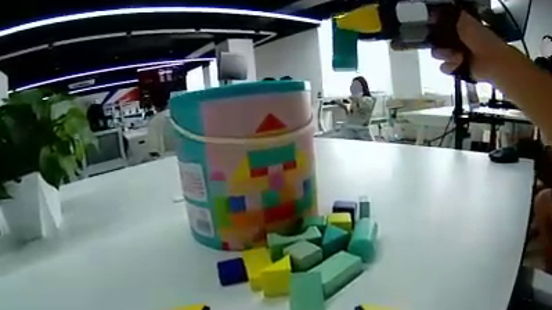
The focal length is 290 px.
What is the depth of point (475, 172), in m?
0.551
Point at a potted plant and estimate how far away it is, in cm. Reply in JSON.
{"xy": [39, 129], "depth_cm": 38.8}
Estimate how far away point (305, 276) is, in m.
0.256
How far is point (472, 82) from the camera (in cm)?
27.1
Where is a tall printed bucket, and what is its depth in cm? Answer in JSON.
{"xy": [245, 150], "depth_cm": 32.5}
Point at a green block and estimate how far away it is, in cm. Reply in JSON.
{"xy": [306, 288], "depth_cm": 24.8}
